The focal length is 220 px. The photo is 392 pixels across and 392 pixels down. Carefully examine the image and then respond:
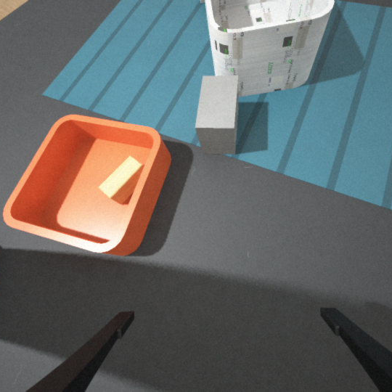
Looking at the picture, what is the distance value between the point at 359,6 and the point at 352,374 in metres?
0.41

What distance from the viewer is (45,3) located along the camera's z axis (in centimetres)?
39.7

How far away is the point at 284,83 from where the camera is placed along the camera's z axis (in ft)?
0.77

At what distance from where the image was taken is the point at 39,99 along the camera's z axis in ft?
1.03

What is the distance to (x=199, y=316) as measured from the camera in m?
0.18

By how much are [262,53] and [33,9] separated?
42.9cm

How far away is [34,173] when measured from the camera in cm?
22.8

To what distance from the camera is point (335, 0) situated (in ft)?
0.91

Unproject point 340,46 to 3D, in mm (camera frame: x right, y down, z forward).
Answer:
(182, -186, 250)

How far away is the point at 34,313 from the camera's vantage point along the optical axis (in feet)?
0.69

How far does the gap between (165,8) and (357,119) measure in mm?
323

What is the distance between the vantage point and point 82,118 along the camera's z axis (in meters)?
0.24

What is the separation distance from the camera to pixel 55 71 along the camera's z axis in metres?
0.33

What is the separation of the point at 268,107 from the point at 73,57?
0.958 feet

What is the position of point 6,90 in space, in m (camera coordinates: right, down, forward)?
(-0.262, -0.149, 0.332)

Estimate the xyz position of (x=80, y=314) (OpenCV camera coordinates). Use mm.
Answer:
(-100, 105, 203)
